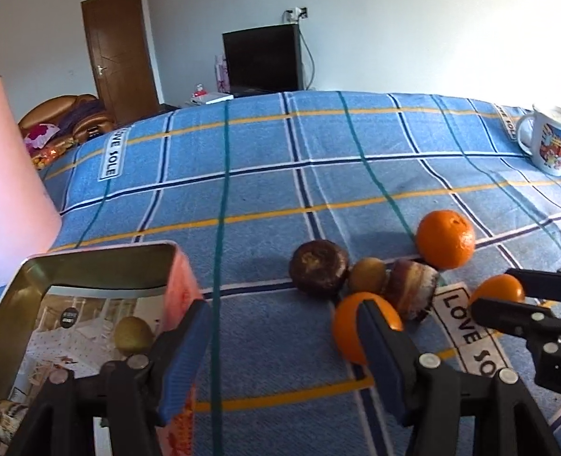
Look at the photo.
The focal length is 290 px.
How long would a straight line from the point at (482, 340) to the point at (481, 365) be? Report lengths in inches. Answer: Straight line: 0.7 inches.
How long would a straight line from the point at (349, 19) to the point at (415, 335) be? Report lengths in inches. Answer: Straight line: 60.5 inches.
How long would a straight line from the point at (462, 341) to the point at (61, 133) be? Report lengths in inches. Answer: Straight line: 139.3 inches.
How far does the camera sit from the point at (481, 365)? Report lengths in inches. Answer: I'd estimate 4.9 inches.
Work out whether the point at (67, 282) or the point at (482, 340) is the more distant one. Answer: That's the point at (67, 282).
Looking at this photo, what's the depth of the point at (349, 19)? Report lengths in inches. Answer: The camera is 45.5 inches from the point at (349, 19).
